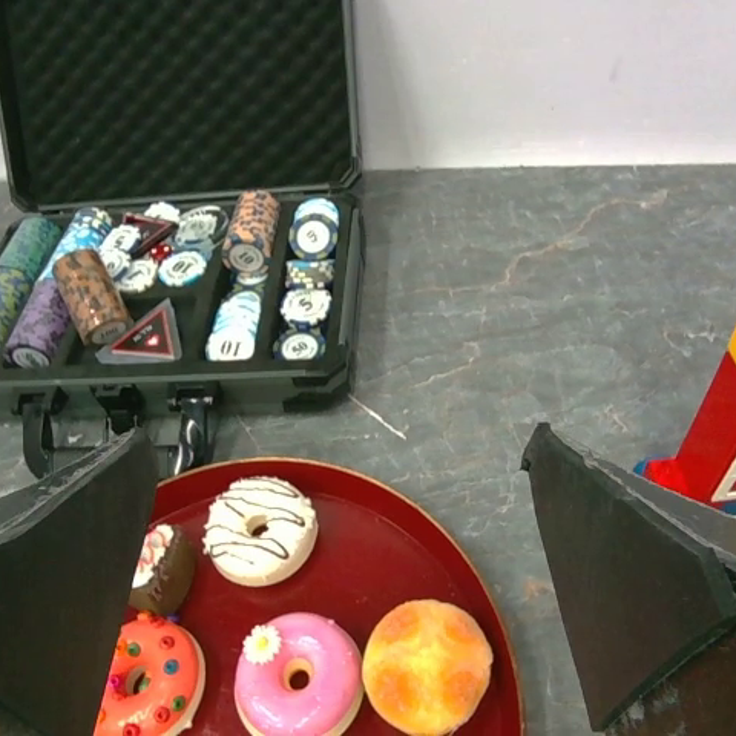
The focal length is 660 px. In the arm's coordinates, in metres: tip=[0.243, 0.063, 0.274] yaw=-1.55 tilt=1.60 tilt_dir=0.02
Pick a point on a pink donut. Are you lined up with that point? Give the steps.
Pink donut: pixel (299, 690)
Where the gripper would land if it went straight down: (409, 714)
Error right in the image ≈ -0.057 m
Error up in the image ≈ 0.013 m
Image right, in the arm's axes = (cos(yaw), sin(yaw)) = (cos(-1.55), sin(-1.55)) = (0.021, -1.000)
Image up, in the arm's axes = (-sin(yaw), cos(yaw)) = (1.000, 0.021)
Move = error right · image right + error up · image up = -0.057 · (0.021, -1.000) + 0.013 · (1.000, 0.021) = (0.012, 0.057) m
New position = tip + move = (0.243, 0.063) + (0.012, 0.057) = (0.255, 0.120) m
Length of the move = √(0.012² + 0.057²) = 0.058 m
Lined up (within 0.02 m)? 0.058 ≥ 0.02, so no
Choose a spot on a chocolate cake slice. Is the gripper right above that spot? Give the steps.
Chocolate cake slice: pixel (167, 560)
Where the gripper would land if it went straight down: (409, 714)
Error right in the image ≈ -0.137 m
Error up in the image ≈ 0.085 m
Image right, in the arm's axes = (cos(yaw), sin(yaw)) = (cos(-1.55), sin(-1.55)) = (0.021, -1.000)
Image up, in the arm's axes = (-sin(yaw), cos(yaw)) = (1.000, 0.021)
Move = error right · image right + error up · image up = -0.137 · (0.021, -1.000) + 0.085 · (1.000, 0.021) = (0.082, 0.139) m
New position = tip + move = (0.243, 0.063) + (0.082, 0.139) = (0.325, 0.202) m
Length of the move = √(0.082² + 0.139²) = 0.161 m
Lined up (within 0.02 m)? 0.161 ≥ 0.02, so no
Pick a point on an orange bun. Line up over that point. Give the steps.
Orange bun: pixel (425, 670)
Where the gripper would land if it went straight down: (409, 714)
Error right in the image ≈ 0.009 m
Error up in the image ≈ 0.018 m
Image right, in the arm's axes = (cos(yaw), sin(yaw)) = (cos(-1.55), sin(-1.55)) = (0.021, -1.000)
Image up, in the arm's axes = (-sin(yaw), cos(yaw)) = (1.000, 0.021)
Move = error right · image right + error up · image up = 0.009 · (0.021, -1.000) + 0.018 · (1.000, 0.021) = (0.018, -0.009) m
New position = tip + move = (0.243, 0.063) + (0.018, -0.009) = (0.261, 0.054) m
Length of the move = √(0.018² + (-0.009)²) = 0.02012 m
Lined up to begin with (within 0.02 m)? 0.02012 ≥ 0.02, so no
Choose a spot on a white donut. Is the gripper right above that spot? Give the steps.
White donut: pixel (262, 528)
Where the gripper would land if it went straight down: (409, 714)
Error right in the image ≈ -0.089 m
Error up in the image ≈ 0.115 m
Image right, in the arm's axes = (cos(yaw), sin(yaw)) = (cos(-1.55), sin(-1.55)) = (0.021, -1.000)
Image up, in the arm's axes = (-sin(yaw), cos(yaw)) = (1.000, 0.021)
Move = error right · image right + error up · image up = -0.089 · (0.021, -1.000) + 0.115 · (1.000, 0.021) = (0.113, 0.091) m
New position = tip + move = (0.243, 0.063) + (0.113, 0.091) = (0.356, 0.154) m
Length of the move = √(0.113² + 0.091²) = 0.145 m
Lined up (within 0.02 m)? 0.145 ≥ 0.02, so no
